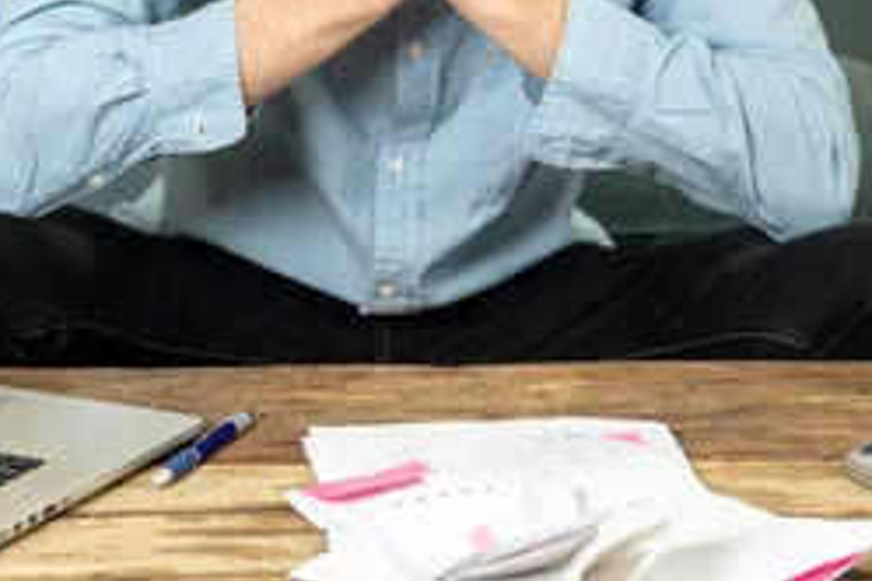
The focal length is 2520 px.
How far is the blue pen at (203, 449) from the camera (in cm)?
143.3
